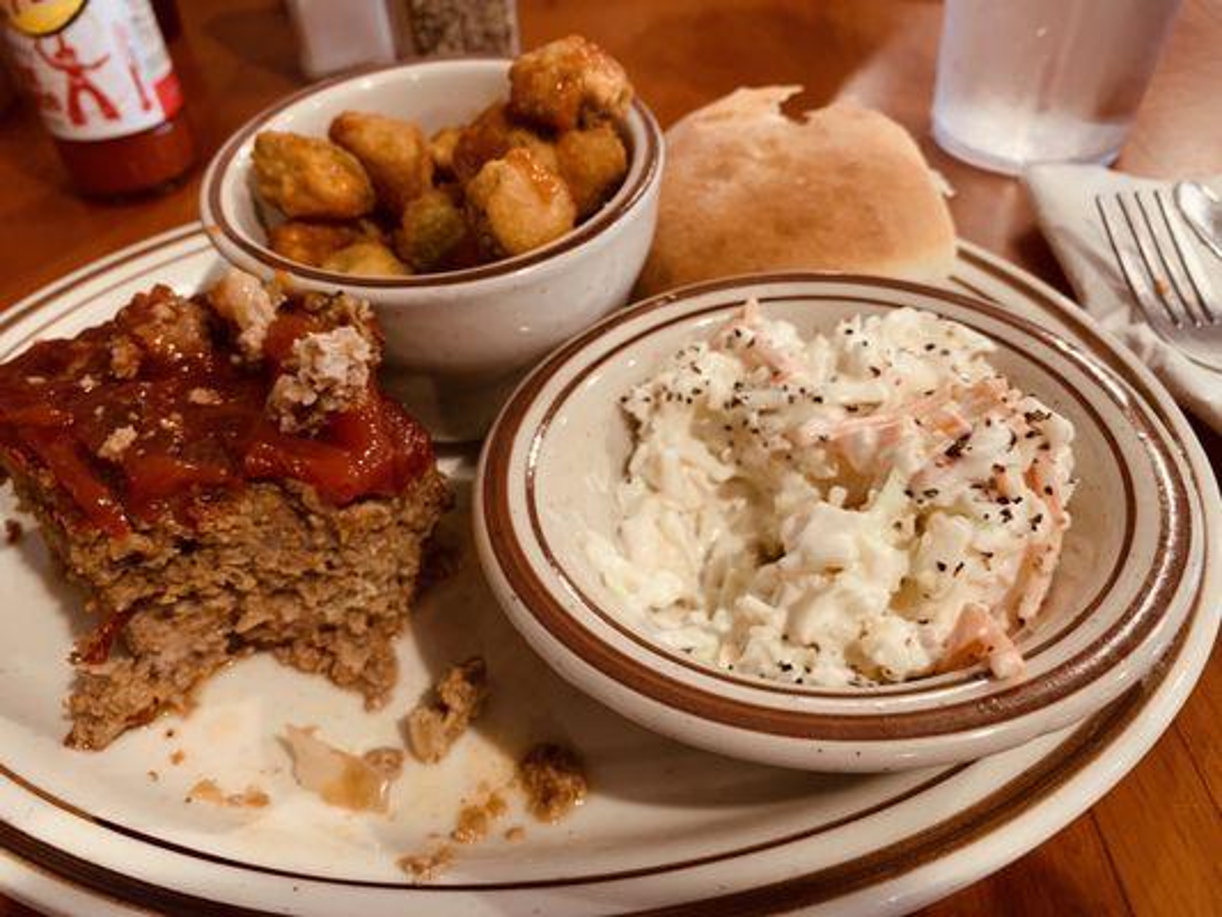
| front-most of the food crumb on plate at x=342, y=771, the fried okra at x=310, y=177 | food crumb on plate |
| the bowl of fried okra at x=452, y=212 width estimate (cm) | 9.6 |
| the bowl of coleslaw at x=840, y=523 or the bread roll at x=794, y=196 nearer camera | bowl of coleslaw |
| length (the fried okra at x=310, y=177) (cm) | 2.7 |
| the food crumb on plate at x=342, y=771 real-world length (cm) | 2.1 |
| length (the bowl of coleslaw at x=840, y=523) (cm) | 13.1 |
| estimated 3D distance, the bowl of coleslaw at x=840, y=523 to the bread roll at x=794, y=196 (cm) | 11.4 |
